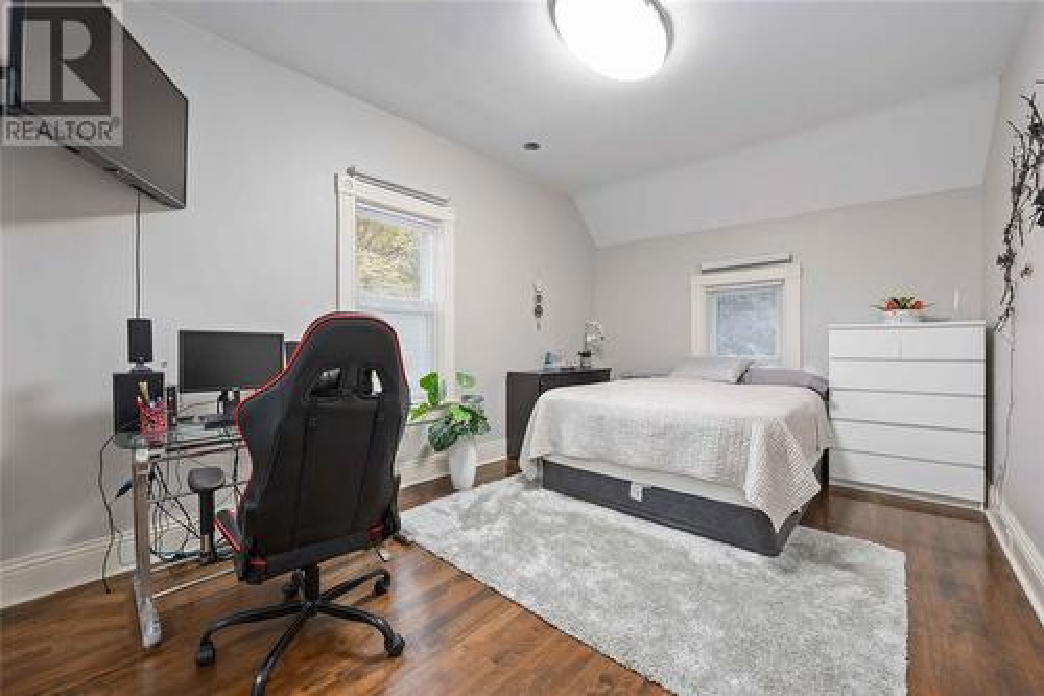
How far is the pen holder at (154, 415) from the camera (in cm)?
174.5
